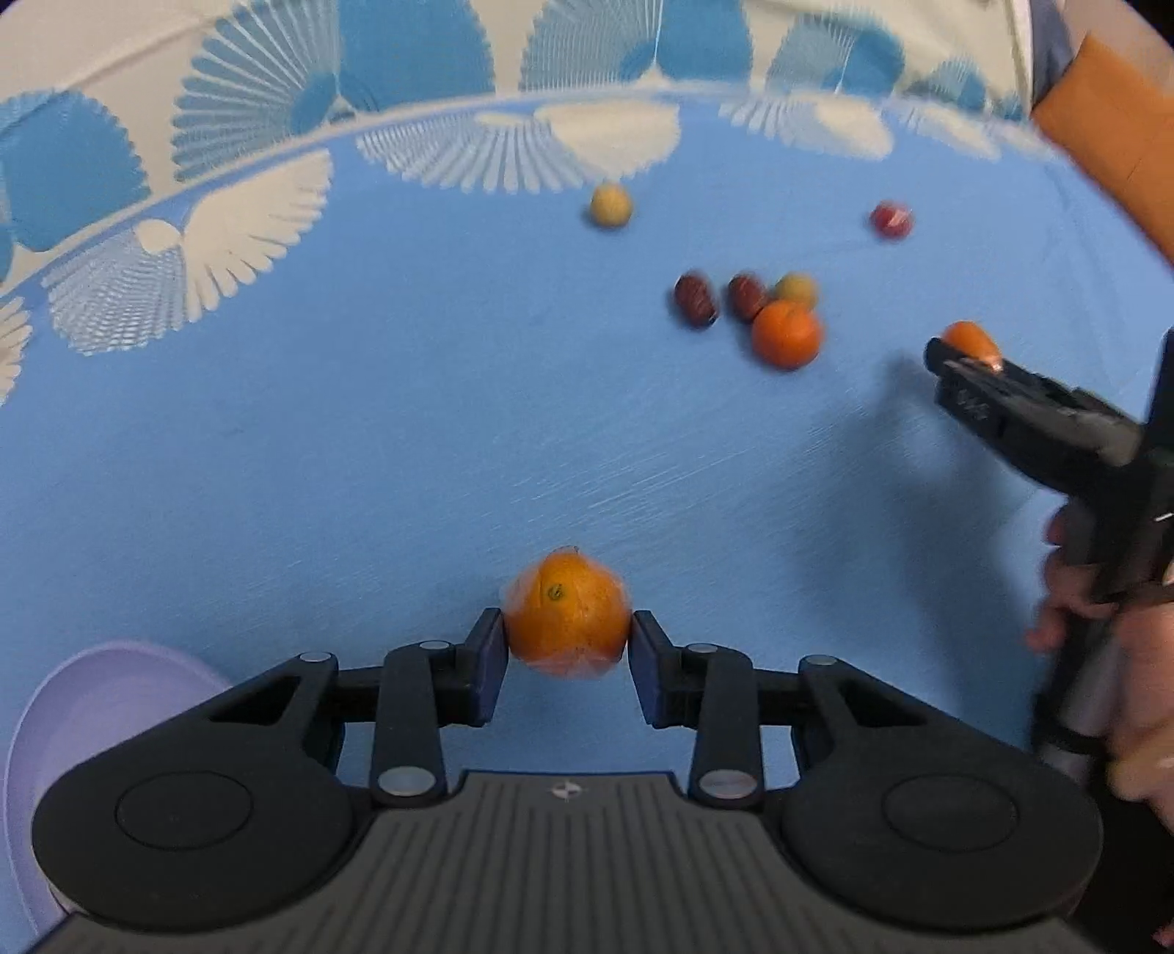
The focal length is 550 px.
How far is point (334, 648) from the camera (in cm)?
20.1
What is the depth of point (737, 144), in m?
0.394
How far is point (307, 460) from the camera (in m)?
0.241
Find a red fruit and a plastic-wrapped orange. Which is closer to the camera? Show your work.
Red fruit: pixel (890, 220), depth ≈ 33.5 cm
Plastic-wrapped orange: pixel (569, 610), depth ≈ 13.1 cm
Compare the depths: 13.1 < 33.5
Closer to the camera: plastic-wrapped orange
